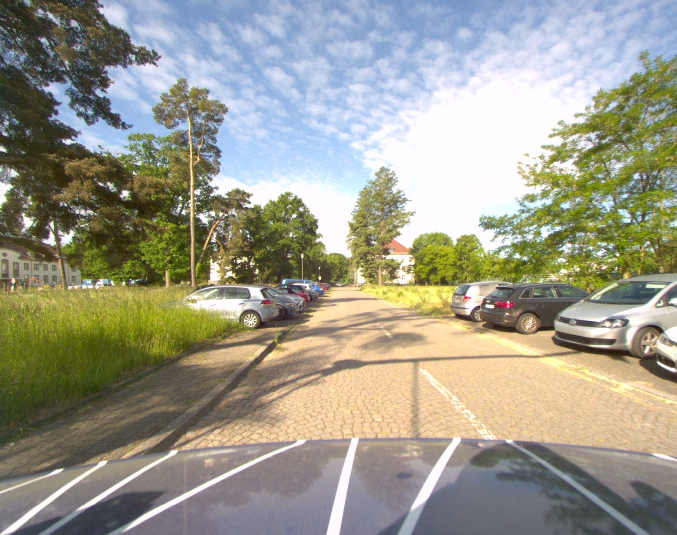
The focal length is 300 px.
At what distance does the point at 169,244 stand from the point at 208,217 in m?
8.77

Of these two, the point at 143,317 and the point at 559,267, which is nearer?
the point at 143,317

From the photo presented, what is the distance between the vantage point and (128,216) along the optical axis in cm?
1155

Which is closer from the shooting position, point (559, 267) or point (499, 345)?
point (499, 345)

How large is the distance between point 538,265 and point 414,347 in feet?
27.5

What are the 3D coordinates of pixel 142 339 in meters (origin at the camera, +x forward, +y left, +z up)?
(5.67, 3.55, -1.33)

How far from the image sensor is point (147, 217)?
11.3m

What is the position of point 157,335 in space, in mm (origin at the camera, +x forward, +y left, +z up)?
(6069, 3533, -1351)

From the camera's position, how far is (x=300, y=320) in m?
13.3

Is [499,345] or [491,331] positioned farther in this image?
[491,331]

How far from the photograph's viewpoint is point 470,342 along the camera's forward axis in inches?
308

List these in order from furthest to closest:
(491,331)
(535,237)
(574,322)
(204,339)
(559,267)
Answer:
(535,237)
(559,267)
(491,331)
(204,339)
(574,322)

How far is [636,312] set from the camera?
552 centimetres

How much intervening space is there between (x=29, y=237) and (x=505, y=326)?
57.5 ft

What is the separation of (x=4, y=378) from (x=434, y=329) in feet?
31.5

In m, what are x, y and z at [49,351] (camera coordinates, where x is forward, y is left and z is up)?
(4.25, 3.88, -1.15)

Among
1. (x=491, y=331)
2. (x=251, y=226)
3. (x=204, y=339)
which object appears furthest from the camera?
(x=251, y=226)

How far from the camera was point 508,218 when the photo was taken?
13.8 metres

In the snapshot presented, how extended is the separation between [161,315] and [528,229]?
1430 centimetres

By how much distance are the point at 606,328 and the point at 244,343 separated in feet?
26.6

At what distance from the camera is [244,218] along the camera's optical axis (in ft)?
186

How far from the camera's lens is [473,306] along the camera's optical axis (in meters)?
10.8

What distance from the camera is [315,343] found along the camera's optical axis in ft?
26.9
